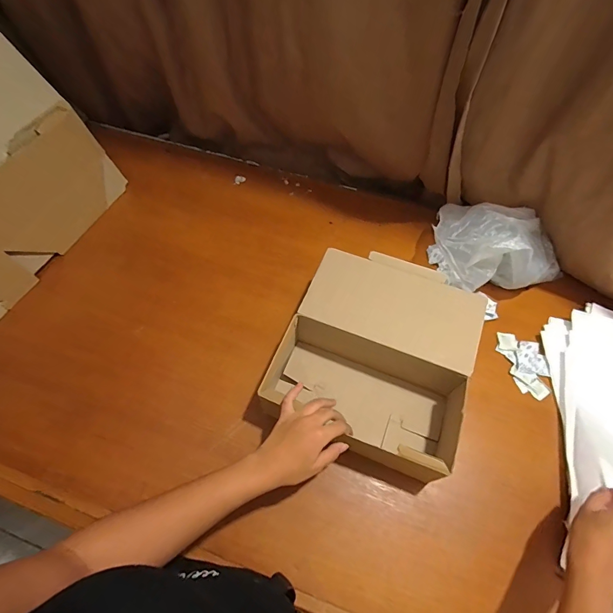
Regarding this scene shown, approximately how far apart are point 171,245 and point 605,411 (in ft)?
2.706

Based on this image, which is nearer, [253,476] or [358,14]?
[253,476]

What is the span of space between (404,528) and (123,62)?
1.098 meters

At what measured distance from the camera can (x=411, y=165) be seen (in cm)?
74.5

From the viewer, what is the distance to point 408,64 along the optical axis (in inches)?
22.55

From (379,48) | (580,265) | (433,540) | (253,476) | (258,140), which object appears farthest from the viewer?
(258,140)

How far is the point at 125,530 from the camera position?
340mm

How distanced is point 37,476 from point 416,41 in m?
0.840

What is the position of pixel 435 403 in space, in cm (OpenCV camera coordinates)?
(20.8, 15.6, 59.0)

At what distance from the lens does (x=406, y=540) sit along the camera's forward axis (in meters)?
0.497

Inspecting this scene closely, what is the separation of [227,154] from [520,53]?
24.68 inches

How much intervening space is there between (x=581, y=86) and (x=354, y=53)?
13.26 inches

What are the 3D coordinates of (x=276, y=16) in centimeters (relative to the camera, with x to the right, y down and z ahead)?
(-4.9, -47.3, 59.8)

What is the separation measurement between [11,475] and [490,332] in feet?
2.619

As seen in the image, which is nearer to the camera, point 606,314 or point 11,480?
point 11,480

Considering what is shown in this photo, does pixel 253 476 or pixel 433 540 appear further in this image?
pixel 433 540

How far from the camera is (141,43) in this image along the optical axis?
83.5 cm

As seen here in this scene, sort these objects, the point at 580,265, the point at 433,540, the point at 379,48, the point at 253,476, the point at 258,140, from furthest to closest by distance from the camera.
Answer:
the point at 258,140 → the point at 580,265 → the point at 379,48 → the point at 433,540 → the point at 253,476

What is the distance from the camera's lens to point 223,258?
2.431 feet

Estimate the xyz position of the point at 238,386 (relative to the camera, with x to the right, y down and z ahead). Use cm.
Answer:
(-11.9, 14.1, 64.2)

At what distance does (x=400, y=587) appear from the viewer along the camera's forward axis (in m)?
0.472

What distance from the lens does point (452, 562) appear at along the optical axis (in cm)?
48.9

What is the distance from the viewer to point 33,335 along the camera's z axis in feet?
2.212
